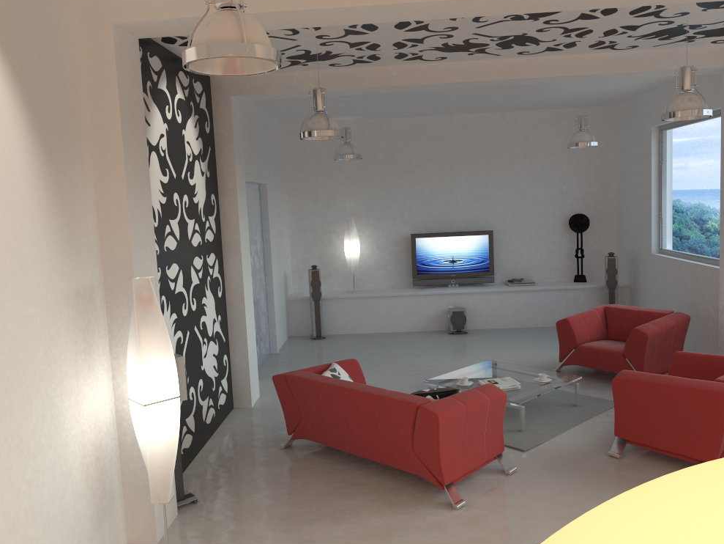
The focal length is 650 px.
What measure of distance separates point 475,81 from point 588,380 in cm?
357

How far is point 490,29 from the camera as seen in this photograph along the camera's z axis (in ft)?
17.4

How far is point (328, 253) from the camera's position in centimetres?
1114

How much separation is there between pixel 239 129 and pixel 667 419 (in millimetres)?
4950

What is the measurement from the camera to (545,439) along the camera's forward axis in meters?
5.70

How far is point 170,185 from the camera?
17.6ft

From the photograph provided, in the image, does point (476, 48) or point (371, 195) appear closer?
point (476, 48)

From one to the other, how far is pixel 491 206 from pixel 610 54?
4602mm

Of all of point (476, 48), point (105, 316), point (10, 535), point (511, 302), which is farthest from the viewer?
point (511, 302)

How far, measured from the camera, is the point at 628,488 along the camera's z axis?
4.71m

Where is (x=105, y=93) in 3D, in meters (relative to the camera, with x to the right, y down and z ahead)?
(-1.56, -1.08, 3.94)

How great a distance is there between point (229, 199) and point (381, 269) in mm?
4707

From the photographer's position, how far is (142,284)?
3.77 m

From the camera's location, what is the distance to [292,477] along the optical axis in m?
5.18

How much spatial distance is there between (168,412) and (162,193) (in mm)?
2012

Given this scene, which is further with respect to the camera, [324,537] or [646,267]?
[646,267]

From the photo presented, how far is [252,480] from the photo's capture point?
5.17 meters

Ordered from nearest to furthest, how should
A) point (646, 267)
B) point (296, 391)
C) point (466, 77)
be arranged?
point (296, 391)
point (466, 77)
point (646, 267)

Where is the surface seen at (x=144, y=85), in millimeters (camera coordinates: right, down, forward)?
(-1640, -1405, 4893)

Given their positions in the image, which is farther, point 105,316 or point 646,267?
point 646,267

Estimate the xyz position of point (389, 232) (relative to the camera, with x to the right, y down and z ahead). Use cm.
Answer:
(46, -68, 1104)

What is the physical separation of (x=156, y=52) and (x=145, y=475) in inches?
127

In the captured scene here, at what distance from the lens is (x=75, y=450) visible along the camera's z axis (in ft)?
12.0
